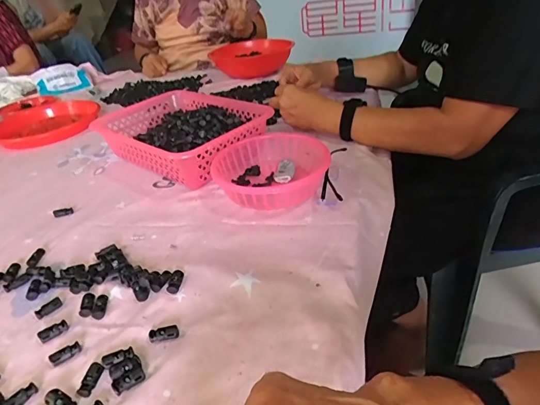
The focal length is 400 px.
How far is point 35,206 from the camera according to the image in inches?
24.82

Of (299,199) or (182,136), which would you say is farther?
(182,136)

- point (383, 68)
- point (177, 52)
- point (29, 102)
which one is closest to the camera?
point (383, 68)

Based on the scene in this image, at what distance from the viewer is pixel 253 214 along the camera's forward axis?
53.8 cm

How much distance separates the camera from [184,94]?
80.0cm

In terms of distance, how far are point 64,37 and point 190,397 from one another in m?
2.276

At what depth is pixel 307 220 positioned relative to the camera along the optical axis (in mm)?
517

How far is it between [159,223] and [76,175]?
258 mm

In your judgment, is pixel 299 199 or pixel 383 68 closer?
pixel 299 199

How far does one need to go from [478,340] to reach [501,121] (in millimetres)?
541

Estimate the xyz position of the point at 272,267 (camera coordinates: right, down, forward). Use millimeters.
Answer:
(3, 73, 447)

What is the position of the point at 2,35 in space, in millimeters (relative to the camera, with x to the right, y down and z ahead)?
(-938, -586, 1395)

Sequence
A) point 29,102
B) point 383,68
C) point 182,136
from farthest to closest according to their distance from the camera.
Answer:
point 29,102
point 383,68
point 182,136

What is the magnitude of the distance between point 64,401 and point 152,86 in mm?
893

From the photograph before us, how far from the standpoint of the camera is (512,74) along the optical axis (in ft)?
1.885

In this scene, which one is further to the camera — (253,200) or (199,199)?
(199,199)

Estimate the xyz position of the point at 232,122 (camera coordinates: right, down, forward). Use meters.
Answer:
(-0.064, -0.137, 0.680)

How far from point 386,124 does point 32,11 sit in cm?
210.2

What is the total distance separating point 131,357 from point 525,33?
0.562 m

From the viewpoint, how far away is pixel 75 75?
1.168 metres

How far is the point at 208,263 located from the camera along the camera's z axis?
46.1cm

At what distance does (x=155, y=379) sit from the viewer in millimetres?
348

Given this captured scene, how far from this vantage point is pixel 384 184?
0.596m
